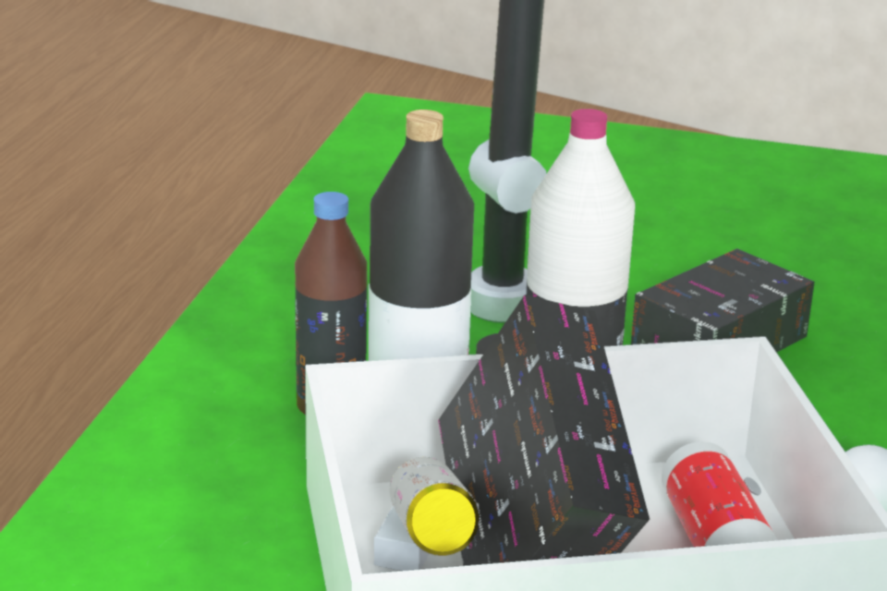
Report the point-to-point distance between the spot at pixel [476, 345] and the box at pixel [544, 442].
44 cm
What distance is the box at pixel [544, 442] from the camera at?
128 cm
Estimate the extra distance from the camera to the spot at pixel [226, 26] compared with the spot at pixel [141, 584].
340 cm
